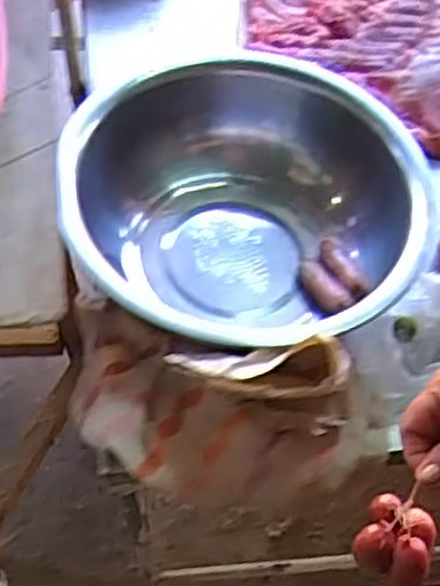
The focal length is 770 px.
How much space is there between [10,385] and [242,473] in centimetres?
95.4

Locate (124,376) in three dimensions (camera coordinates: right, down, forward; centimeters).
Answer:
(-9.5, 8.3, 75.6)

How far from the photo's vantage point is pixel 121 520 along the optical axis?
53.53 inches

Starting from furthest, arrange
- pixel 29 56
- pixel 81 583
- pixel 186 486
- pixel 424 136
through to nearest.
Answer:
pixel 81 583 → pixel 424 136 → pixel 29 56 → pixel 186 486

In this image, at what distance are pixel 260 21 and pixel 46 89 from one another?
328mm

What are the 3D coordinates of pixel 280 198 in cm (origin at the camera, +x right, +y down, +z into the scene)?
(7.3, -11.1, 95.0)

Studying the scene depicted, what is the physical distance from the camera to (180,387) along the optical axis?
750 millimetres

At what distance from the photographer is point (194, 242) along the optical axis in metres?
0.893

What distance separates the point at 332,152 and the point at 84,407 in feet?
1.227

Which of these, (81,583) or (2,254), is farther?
(81,583)

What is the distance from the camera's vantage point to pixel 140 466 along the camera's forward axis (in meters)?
0.724

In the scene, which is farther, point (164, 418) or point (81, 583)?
point (81, 583)

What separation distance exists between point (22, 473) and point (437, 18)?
2.976 feet

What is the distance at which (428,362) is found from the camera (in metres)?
0.792

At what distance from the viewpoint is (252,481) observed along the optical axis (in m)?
0.735

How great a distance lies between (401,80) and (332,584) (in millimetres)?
844

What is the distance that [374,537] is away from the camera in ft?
1.862

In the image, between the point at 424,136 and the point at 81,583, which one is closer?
the point at 424,136

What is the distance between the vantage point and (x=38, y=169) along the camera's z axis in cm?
79.2

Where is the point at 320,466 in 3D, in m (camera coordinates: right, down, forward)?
(0.101, 0.174, 0.751)

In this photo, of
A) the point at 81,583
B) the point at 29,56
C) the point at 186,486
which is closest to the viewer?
the point at 186,486

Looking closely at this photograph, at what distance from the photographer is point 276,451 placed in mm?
734

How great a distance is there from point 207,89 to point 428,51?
328mm
